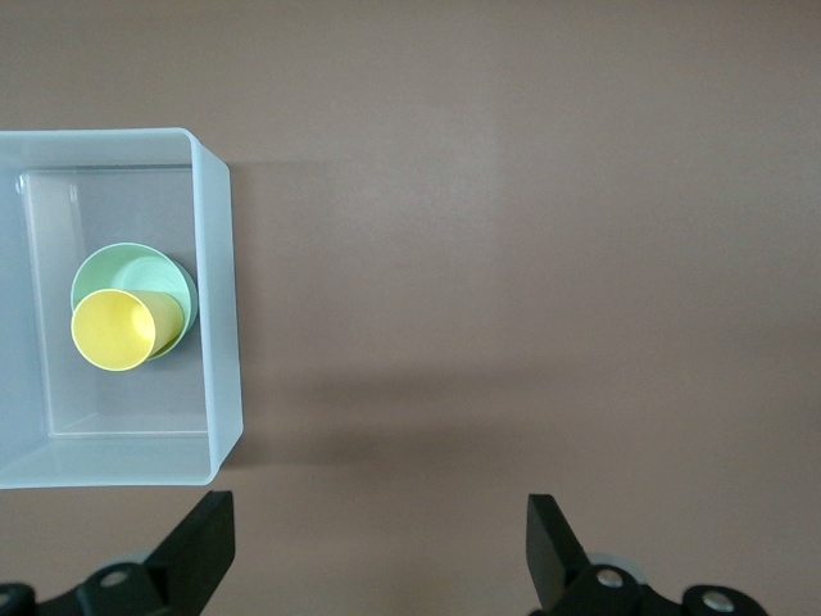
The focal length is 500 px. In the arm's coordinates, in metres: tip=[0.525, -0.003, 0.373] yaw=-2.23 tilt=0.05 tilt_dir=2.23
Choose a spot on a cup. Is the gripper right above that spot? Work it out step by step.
Cup: at (121, 327)
Where the gripper would land: (409, 322)
Error right in the image ≈ -0.289 m
Error up in the image ≈ 0.009 m
Image right, in the arm's axes = (cos(yaw), sin(yaw)) = (cos(-2.23), sin(-2.23)) = (-0.612, -0.790)
Image up, in the arm's axes = (-sin(yaw), cos(yaw)) = (0.790, -0.612)
Move = error right × image right + error up × image up = -0.289 × (-0.612, -0.790) + 0.009 × (0.790, -0.612) = (0.184, 0.223) m
Goal = tip + move = (0.525, -0.003) + (0.184, 0.223) = (0.709, 0.220) m
Distance to move = √(0.184² + 0.223²) = 0.289 m
Lined up (within 0.02 m)? 0.289 ≥ 0.02, so no
